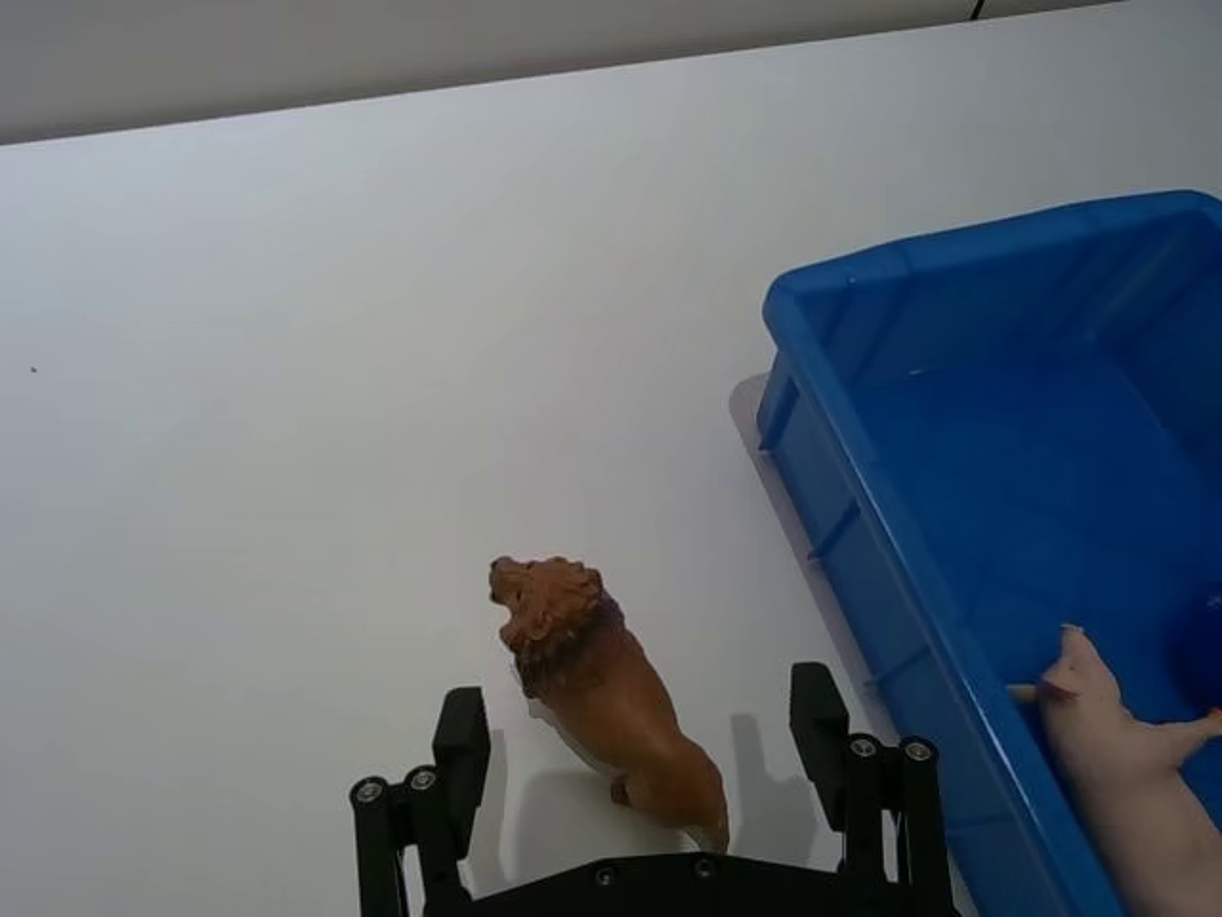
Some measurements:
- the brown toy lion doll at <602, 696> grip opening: 3.1 cm.
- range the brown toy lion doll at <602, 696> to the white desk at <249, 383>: 19.8 cm.
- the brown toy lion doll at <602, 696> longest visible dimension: 8.3 cm.
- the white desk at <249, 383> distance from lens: 29.6 cm.
